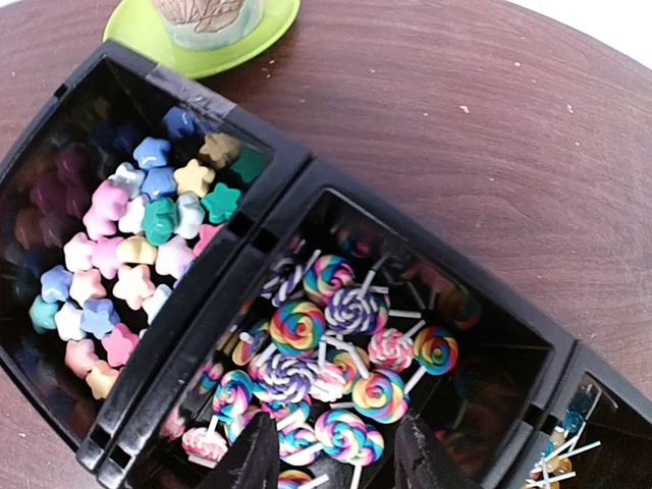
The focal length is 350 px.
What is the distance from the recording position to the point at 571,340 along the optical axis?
10.5 centimetres

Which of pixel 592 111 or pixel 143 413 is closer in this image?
pixel 143 413

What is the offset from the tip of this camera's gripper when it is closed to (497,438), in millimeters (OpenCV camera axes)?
(59, 17, 10)

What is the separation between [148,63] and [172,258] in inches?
3.70

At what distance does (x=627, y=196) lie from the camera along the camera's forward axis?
0.715 ft

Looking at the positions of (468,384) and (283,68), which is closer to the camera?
(468,384)

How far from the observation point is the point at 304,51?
0.710 ft

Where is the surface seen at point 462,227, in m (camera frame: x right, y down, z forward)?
(0.078, -0.009, 0.196)

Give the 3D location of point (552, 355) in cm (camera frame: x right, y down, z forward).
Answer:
(8.1, 4.1, 10.4)

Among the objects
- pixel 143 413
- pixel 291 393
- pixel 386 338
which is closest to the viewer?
pixel 143 413

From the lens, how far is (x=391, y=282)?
0.160 meters

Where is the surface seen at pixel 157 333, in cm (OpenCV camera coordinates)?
(-5.5, 2.9, 9.7)

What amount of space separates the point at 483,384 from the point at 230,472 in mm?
121

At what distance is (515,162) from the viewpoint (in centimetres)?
21.1

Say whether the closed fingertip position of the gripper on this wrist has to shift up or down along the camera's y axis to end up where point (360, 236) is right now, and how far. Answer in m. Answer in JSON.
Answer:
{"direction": "up", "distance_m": 0.057}

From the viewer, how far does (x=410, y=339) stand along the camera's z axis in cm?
17.2

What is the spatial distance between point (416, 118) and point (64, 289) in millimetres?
241

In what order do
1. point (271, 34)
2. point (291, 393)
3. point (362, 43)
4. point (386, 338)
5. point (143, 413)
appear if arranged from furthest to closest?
point (362, 43) → point (271, 34) → point (386, 338) → point (291, 393) → point (143, 413)

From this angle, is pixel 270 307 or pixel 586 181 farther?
pixel 586 181

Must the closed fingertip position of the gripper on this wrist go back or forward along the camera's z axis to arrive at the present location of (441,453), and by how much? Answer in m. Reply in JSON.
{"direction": "back", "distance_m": 0.026}

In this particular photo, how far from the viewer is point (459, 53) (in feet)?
0.754

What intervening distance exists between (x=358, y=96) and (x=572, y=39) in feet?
0.885

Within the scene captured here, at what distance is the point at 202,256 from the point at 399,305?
111 millimetres

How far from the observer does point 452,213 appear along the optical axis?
19.8 cm

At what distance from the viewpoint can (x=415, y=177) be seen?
7.90 inches

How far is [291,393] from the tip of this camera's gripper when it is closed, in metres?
0.060
